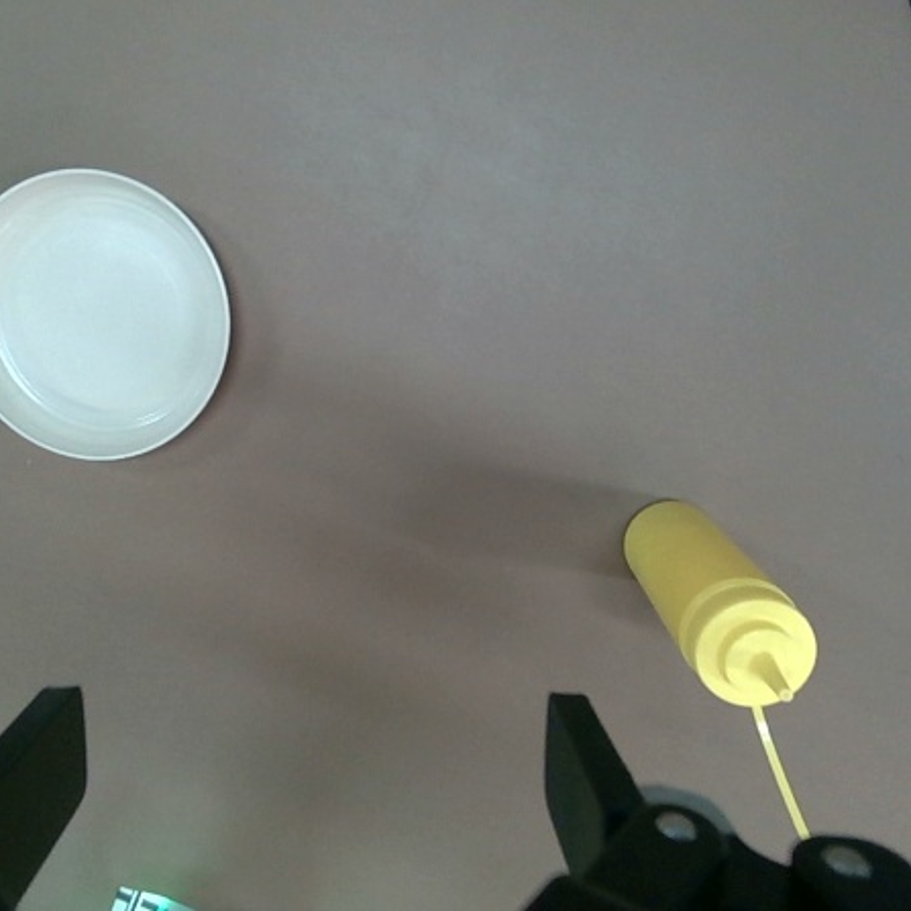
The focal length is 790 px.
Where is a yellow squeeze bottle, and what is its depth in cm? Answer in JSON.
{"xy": [714, 622], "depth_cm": 40.2}
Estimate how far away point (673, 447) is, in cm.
55.0
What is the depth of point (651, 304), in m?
0.53
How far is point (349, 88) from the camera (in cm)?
52.1
